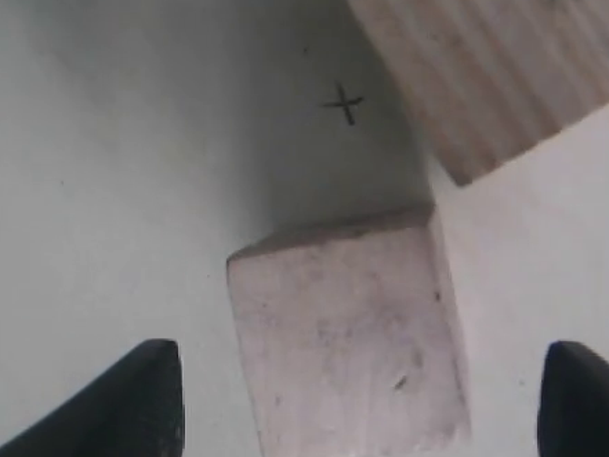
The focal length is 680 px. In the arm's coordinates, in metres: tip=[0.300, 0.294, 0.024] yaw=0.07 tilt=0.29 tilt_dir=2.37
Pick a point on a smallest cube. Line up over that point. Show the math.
Smallest cube: at (348, 340)
Spot straight below the gripper: (358, 378)
Error right in the image ≈ -0.002 m
Error up in the image ≈ 0.007 m
Image right, in the arm's axes = (cos(yaw), sin(yaw)) = (cos(0.07), sin(0.07)) = (0.998, 0.070)
Image up, in the arm's axes = (-sin(yaw), cos(yaw)) = (-0.070, 0.998)
Move = error right × image right + error up × image up = -0.002 × (0.998, 0.070) + 0.007 × (-0.070, 0.998) = (-0.002, 0.007) m
Goal = tip + move = (0.300, 0.294) + (-0.002, 0.007) = (0.298, 0.301) m
Length of the move = √((-0.002)² + 0.007²) = 0.007 m
Lined up already (within 0.02 m)? 0.007 < 0.02, so yes
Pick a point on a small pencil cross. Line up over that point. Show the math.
Small pencil cross: at (345, 104)
Spot straight below the gripper: (358, 378)
Error right in the image ≈ -0.012 m
Error up in the image ≈ 0.049 m
Image right, in the arm's axes = (cos(yaw), sin(yaw)) = (cos(0.07), sin(0.07)) = (0.998, 0.070)
Image up, in the arm's axes = (-sin(yaw), cos(yaw)) = (-0.070, 0.998)
Move = error right × image right + error up × image up = -0.012 × (0.998, 0.070) + 0.049 × (-0.070, 0.998) = (-0.015, 0.048) m
Goal = tip + move = (0.300, 0.294) + (-0.015, 0.048) = (0.285, 0.342) m
Length of the move = √((-0.015)² + 0.048²) = 0.050 m
Lined up already (within 0.02 m)? 0.050 ≥ 0.02, so no
